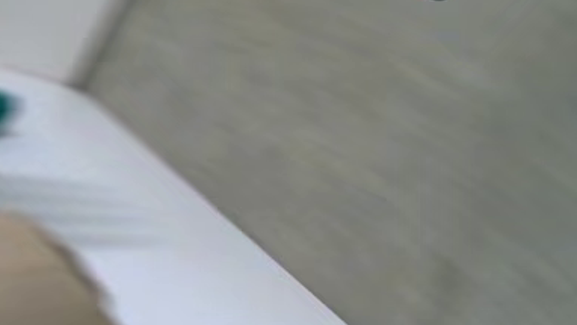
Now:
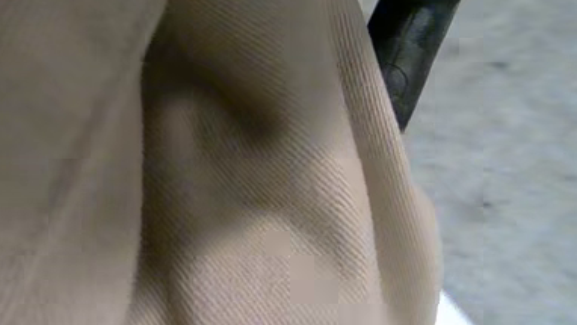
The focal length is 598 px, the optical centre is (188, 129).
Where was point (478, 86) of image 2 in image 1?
out of view
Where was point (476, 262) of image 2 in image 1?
out of view
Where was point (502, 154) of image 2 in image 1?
out of view
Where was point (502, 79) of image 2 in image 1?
out of view
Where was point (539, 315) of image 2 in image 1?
out of view
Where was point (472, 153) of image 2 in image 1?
out of view
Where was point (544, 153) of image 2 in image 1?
out of view
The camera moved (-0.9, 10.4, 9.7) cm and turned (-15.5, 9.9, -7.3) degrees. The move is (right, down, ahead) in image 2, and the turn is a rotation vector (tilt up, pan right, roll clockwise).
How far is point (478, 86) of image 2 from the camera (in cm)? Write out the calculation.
In image 1: out of view, so can't triangulate
Depth: about 50.8 cm
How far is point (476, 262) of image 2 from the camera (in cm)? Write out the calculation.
In image 1: out of view, so can't triangulate
Depth: about 50.8 cm
